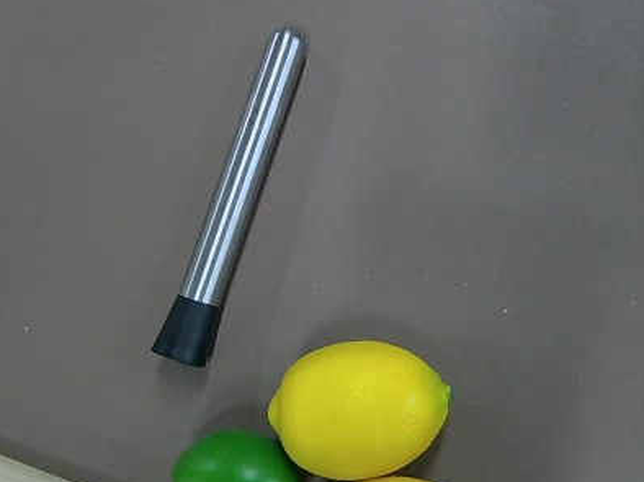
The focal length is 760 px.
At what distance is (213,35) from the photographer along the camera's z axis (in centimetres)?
48.2

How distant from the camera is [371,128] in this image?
0.447m

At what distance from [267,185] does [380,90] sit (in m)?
0.089

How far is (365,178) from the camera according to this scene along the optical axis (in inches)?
17.44

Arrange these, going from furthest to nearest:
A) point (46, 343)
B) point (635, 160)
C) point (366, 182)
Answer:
point (46, 343) → point (366, 182) → point (635, 160)

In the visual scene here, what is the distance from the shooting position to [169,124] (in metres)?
0.480

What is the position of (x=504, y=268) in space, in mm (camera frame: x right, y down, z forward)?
(100, 15, 416)

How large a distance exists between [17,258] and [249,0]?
0.741ft

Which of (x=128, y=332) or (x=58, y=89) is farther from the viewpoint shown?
(x=58, y=89)

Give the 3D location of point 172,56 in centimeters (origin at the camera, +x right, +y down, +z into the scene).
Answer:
(-9.8, -12.1, 48.7)

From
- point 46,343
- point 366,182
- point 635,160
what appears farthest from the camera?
point 46,343

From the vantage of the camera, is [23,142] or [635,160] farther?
[23,142]

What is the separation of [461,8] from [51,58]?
27.7 centimetres

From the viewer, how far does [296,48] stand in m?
0.450

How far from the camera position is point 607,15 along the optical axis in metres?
0.424

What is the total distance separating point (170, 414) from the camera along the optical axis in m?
0.449

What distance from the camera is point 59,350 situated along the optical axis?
1.552ft

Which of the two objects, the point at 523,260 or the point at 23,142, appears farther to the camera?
the point at 23,142

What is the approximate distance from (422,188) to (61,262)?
23.4 centimetres

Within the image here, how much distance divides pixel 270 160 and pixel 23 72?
195 millimetres

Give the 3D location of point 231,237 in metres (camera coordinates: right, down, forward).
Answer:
(-0.053, -0.002, 0.438)

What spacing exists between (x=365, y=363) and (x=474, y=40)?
202mm

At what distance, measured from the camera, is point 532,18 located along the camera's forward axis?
0.434m
